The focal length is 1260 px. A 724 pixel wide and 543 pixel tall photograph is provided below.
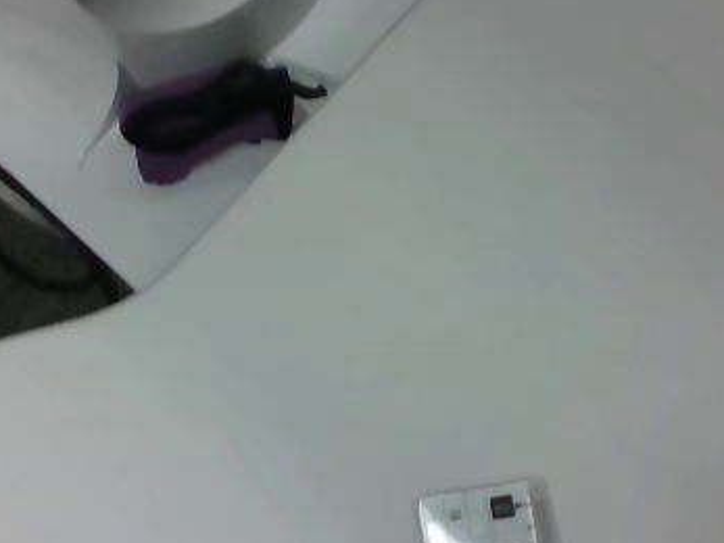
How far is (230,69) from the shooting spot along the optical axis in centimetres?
83.4

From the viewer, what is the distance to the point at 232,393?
0.297 metres

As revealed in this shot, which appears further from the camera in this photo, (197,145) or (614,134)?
(197,145)

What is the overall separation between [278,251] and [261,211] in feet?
0.035

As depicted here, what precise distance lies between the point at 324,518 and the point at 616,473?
6.7 centimetres

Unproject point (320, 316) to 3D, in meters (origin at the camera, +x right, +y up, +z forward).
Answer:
(-0.010, -0.011, 0.299)

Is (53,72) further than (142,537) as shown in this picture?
Yes

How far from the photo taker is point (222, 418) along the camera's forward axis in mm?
296

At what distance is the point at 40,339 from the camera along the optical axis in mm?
304

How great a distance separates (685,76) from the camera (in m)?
0.300

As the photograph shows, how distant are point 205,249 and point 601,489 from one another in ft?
0.357

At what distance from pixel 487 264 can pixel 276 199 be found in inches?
2.09

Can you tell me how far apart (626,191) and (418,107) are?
5.3 centimetres

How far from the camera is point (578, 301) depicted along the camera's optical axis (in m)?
0.293

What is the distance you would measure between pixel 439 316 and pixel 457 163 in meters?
0.037

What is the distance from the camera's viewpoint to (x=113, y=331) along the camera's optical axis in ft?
0.994

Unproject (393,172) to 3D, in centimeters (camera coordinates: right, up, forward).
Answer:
(0.8, 2.4, 30.3)

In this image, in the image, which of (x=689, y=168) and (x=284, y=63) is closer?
(x=689, y=168)

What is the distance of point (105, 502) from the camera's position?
296 millimetres

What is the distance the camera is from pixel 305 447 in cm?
29.3

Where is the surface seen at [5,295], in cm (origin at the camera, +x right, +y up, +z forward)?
(-33.9, -2.3, 120.4)
